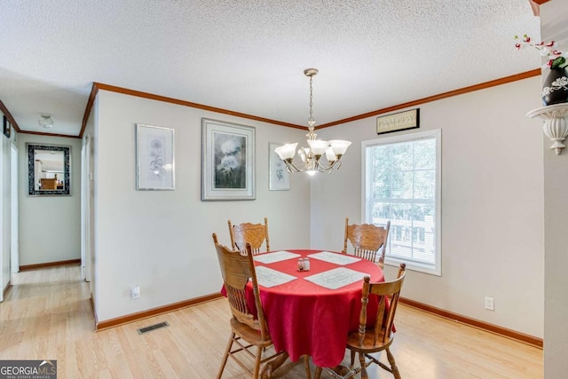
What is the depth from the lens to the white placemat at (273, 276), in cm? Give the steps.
Edge pixels: (256, 266), (295, 279)
Real size across the view ~ 29.4 cm
Apparent size = sqrt((295 - 256)**2 + (279 - 266)**2) = 41 px
Focal length ~ 280 px
Distance = focal length * real size / apparent size = 280 * 29.4 / 41 = 200.8 cm
